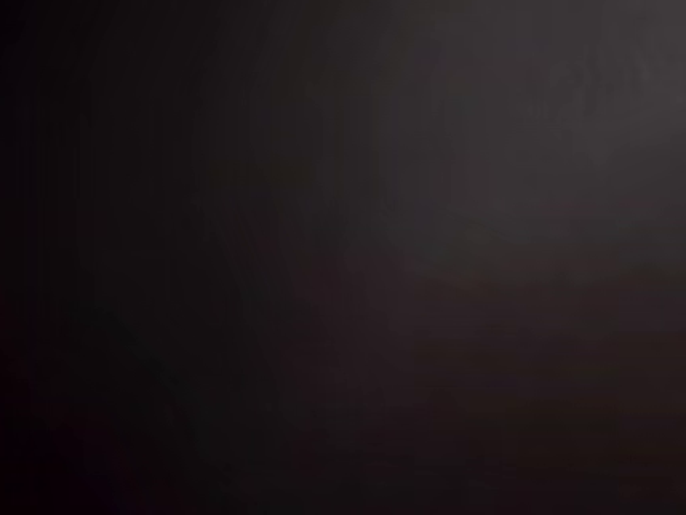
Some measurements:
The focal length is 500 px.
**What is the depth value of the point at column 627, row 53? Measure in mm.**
I'd say 108 mm.

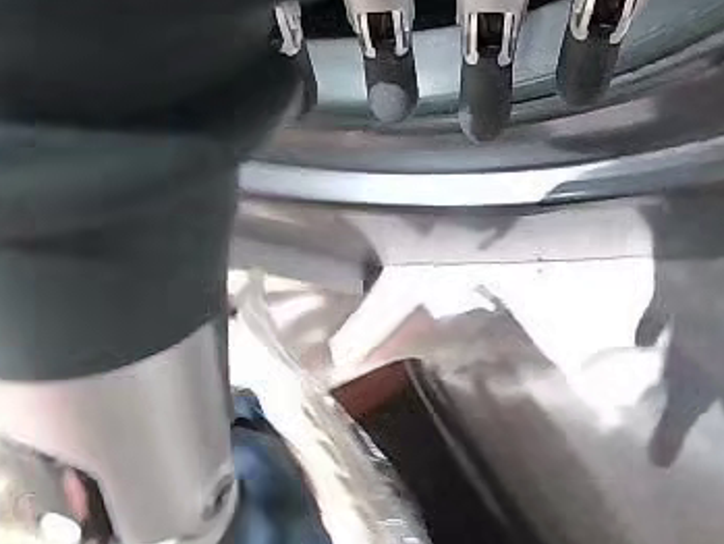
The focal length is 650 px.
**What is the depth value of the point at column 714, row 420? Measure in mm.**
I'd say 492 mm.

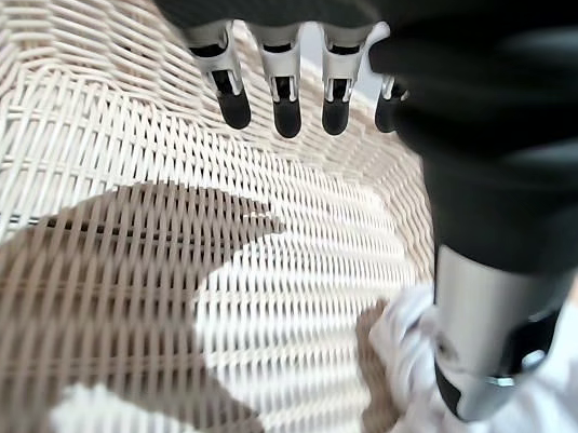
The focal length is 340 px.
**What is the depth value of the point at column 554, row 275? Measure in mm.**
I'd say 60 mm.

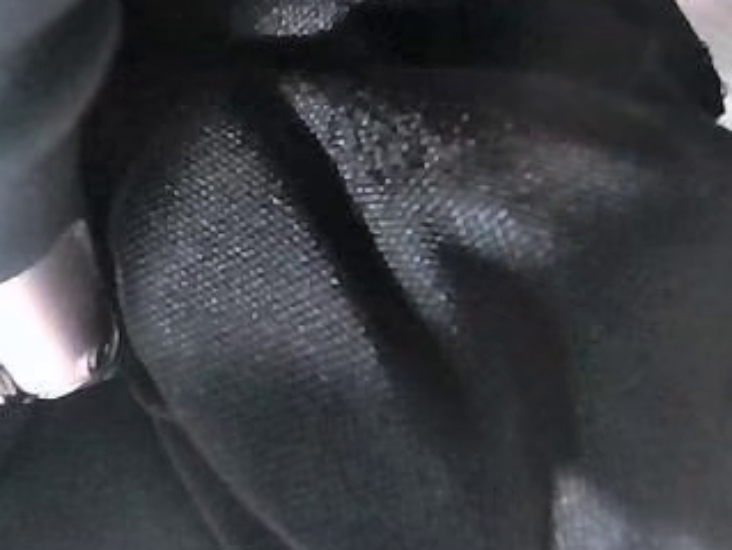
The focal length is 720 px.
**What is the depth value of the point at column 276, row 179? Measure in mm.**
I'd say 65 mm.

